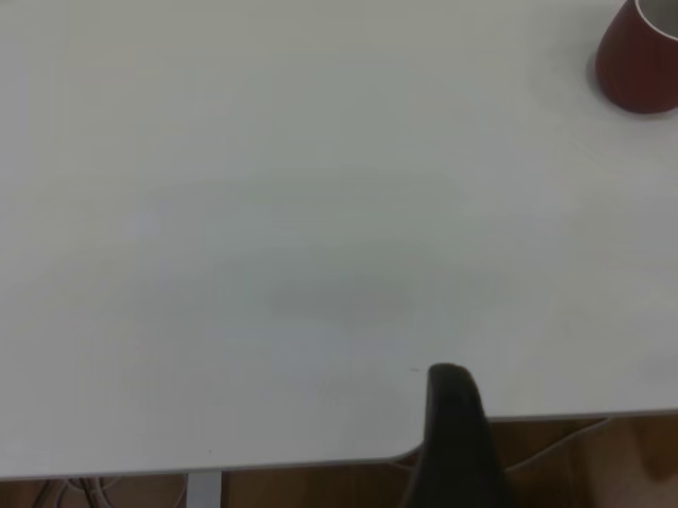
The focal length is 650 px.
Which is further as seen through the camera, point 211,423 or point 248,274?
point 248,274

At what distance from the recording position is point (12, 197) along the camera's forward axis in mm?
525

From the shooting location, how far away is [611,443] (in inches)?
50.52

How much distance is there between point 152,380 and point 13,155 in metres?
0.234

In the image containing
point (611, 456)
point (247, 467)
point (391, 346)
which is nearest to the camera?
point (247, 467)

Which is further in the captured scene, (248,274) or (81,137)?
(81,137)

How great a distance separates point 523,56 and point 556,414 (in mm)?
323

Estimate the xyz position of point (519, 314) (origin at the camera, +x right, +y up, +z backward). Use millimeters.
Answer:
(130, -40, -487)

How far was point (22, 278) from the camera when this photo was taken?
49.6 centimetres

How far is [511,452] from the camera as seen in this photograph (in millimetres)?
1272

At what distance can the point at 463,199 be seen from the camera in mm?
529

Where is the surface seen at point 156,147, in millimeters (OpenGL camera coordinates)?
(-159, 96, -546)

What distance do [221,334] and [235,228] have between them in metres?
0.089

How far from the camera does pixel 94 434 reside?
0.448 meters

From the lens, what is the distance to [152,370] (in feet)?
1.530

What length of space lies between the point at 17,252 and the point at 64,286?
0.049 meters

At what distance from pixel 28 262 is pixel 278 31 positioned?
0.976ft

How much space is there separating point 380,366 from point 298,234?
0.125m

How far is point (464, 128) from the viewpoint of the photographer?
21.97 inches

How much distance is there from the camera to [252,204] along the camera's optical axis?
524 mm

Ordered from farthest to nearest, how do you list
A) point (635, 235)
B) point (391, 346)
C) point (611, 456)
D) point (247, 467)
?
point (611, 456), point (635, 235), point (391, 346), point (247, 467)

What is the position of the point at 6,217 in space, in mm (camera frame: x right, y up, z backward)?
(-268, 35, -517)
